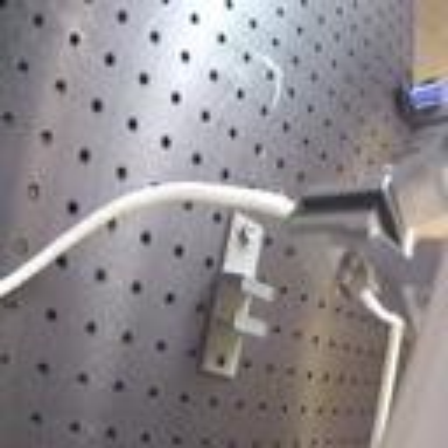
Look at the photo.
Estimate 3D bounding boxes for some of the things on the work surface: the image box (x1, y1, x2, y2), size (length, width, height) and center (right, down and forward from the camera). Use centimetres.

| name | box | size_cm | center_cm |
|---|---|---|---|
| metal bracket | [203, 214, 273, 378] | [8.9, 3.3, 3.0] | [1.3, 4.1, 26.0] |

